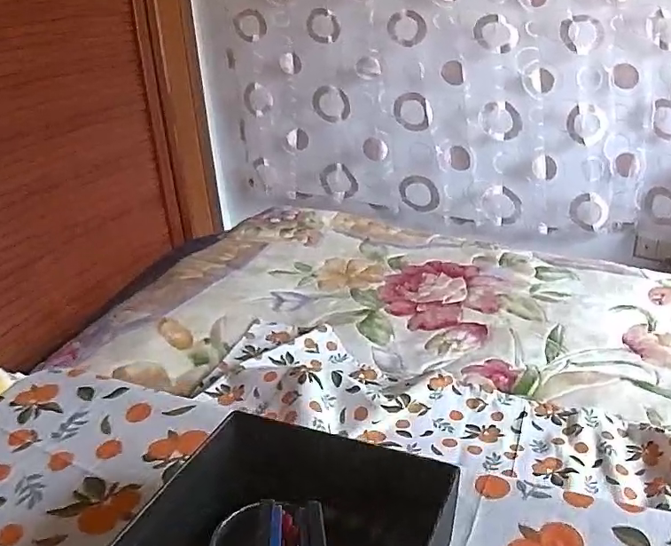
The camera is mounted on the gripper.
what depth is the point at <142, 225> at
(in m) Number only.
1.269
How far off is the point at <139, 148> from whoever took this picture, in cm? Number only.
123.7
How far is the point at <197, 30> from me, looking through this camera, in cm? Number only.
215.0
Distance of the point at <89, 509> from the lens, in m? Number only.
0.289
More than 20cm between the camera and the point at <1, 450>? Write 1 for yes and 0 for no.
1
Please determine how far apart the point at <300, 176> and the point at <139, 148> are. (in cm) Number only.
108.1
